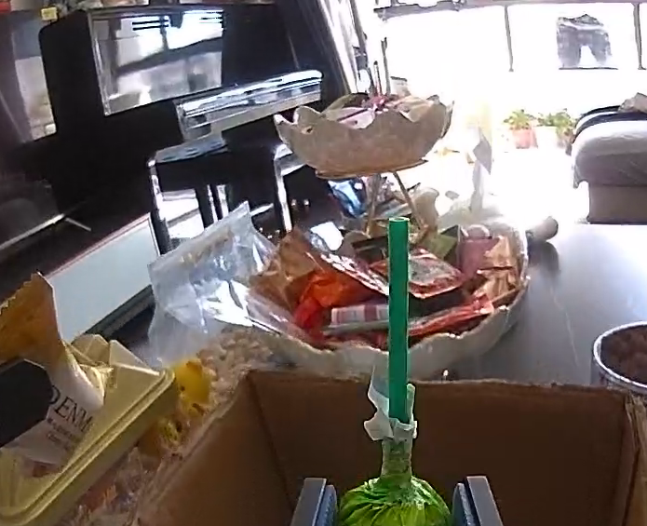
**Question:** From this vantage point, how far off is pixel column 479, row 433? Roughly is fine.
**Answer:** 1 foot.

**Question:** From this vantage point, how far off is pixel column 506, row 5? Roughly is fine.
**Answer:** 12 feet.

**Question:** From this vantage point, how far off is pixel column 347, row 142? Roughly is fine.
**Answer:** 2 feet.

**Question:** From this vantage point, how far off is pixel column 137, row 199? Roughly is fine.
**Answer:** 6 feet.

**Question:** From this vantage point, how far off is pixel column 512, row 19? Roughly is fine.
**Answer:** 12 feet.

